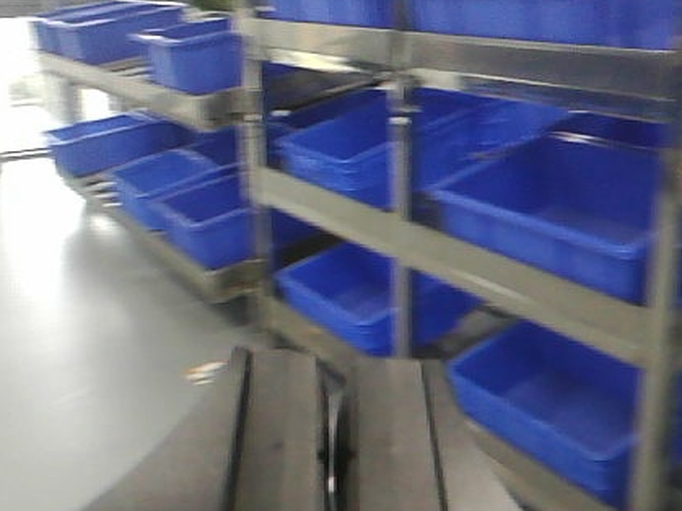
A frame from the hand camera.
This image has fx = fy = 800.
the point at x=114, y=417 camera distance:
204.5 cm
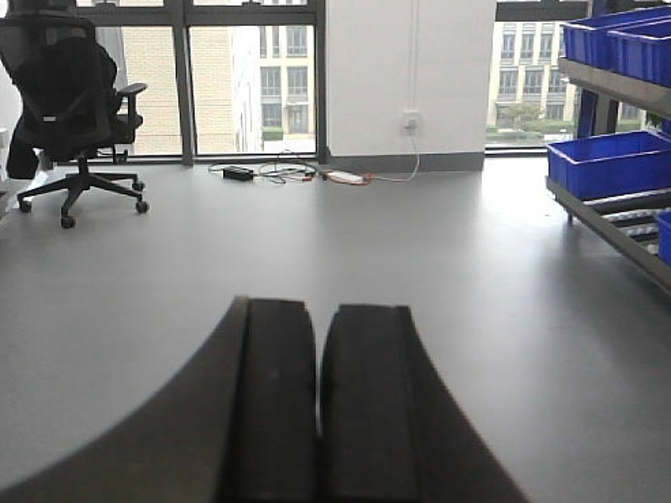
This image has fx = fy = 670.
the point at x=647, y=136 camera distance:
279.4 cm
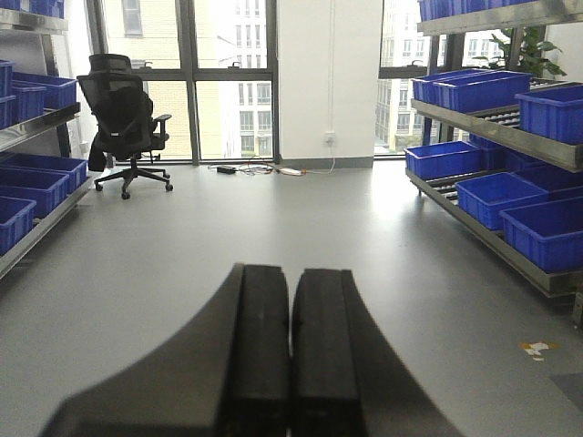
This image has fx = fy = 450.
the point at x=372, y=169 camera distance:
404.0 cm
